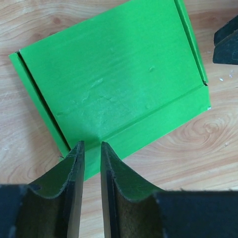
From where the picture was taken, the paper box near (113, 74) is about 15.3 cm away.
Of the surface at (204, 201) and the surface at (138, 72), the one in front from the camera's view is the surface at (204, 201).
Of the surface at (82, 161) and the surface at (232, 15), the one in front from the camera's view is the surface at (82, 161).
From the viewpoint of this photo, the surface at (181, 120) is 17.7 cm away.
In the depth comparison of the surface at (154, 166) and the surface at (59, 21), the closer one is the surface at (59, 21).
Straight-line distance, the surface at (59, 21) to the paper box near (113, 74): 6.0 cm.
